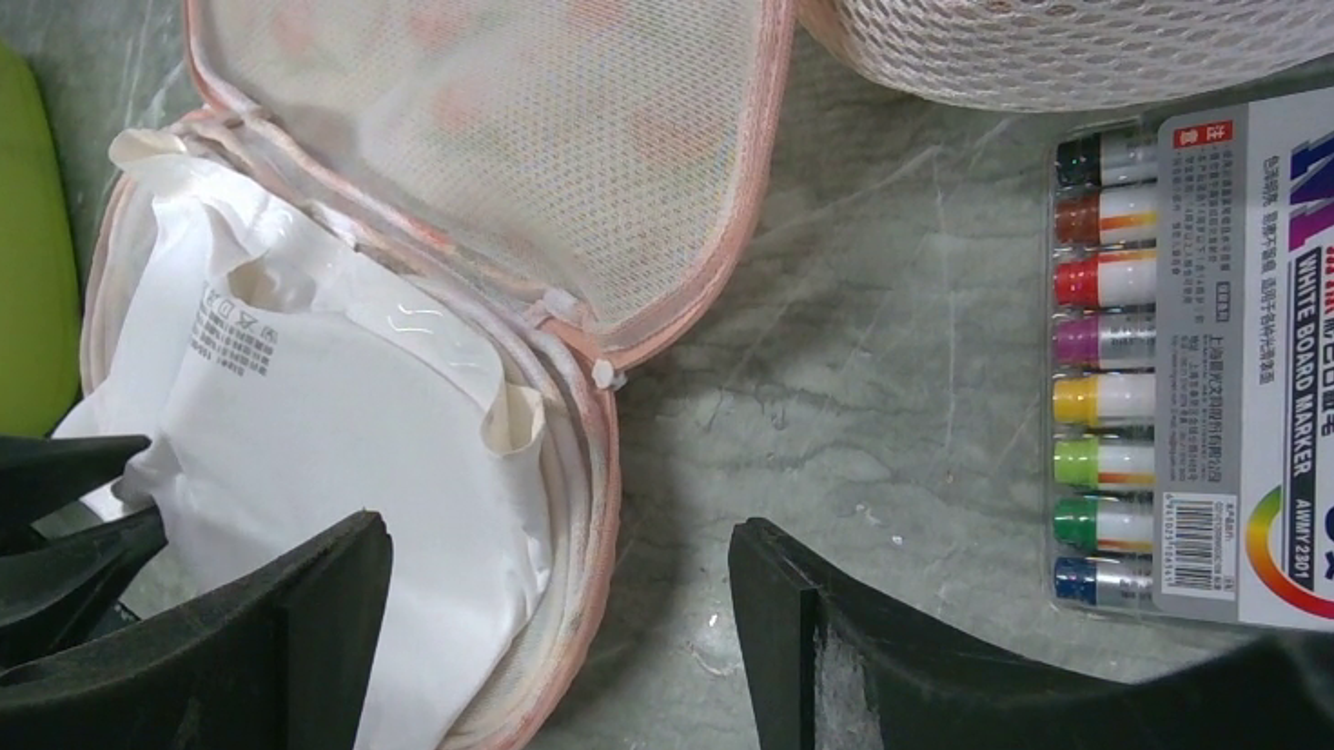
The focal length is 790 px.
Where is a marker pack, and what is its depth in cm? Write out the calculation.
Pixel: (1198, 198)
Edges: (1195, 113), (1195, 618)
Size in pixels = 618 − 113 = 505 px
Physical size ≈ 9.3 cm
Depth = focal length × physical size ÷ size in pixels = 790 × 9.3 ÷ 505 = 14.5 cm
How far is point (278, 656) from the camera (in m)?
0.095
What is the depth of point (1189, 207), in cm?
14.3
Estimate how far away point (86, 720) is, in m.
0.060
